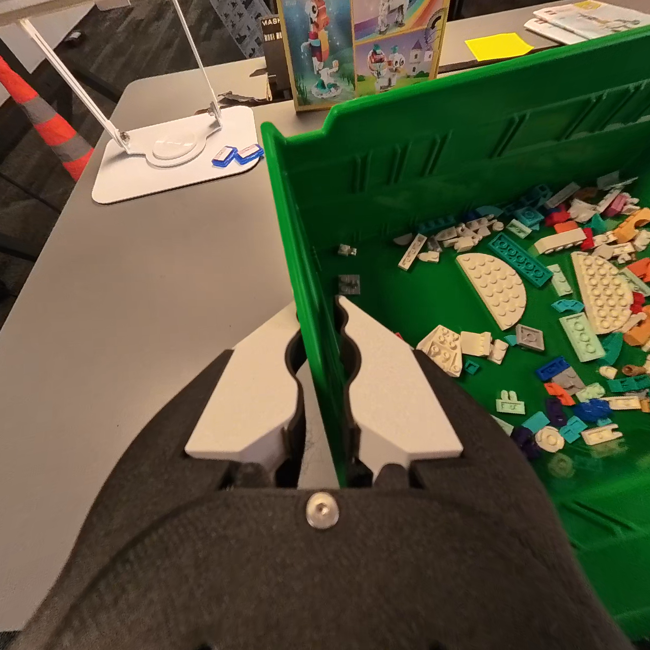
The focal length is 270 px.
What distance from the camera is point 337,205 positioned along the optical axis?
18.0 centimetres

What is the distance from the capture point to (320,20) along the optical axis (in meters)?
0.316

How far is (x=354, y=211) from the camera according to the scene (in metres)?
0.191

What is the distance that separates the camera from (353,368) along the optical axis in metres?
0.104

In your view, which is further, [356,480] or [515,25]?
[515,25]

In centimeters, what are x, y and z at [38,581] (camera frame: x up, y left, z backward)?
(-16.4, 18.4, -17.5)

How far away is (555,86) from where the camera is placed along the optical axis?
14.2 centimetres

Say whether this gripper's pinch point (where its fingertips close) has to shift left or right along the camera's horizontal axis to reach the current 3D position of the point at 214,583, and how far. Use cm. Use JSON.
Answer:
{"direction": "left", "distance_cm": 1.7}

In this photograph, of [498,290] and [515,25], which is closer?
[498,290]

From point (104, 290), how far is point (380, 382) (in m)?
0.319

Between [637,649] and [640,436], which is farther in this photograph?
[640,436]

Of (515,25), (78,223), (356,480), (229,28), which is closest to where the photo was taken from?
(356,480)

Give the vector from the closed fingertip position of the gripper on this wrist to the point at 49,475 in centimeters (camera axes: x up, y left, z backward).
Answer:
(-12.7, 20.6, -5.2)

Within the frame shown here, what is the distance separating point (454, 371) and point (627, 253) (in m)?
0.162

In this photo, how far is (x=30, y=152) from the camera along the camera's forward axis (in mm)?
1987

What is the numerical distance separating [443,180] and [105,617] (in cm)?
23.0

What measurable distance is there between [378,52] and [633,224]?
0.334 m

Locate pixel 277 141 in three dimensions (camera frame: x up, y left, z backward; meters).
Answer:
(0.089, 0.023, -0.132)

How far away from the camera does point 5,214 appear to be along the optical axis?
1.661m

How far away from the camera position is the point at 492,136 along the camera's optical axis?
0.528 ft

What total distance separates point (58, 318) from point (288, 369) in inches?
12.38

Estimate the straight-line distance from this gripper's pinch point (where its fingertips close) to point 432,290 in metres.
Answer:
0.100

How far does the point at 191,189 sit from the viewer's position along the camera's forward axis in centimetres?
34.3

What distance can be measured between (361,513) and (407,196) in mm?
194

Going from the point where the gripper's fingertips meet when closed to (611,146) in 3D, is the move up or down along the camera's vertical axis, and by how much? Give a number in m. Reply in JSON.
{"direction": "up", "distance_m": 0.111}

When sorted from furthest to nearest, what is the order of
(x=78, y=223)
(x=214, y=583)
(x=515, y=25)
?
1. (x=515, y=25)
2. (x=78, y=223)
3. (x=214, y=583)

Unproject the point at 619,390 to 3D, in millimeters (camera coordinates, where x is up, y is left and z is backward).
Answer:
(-42, -191, -177)
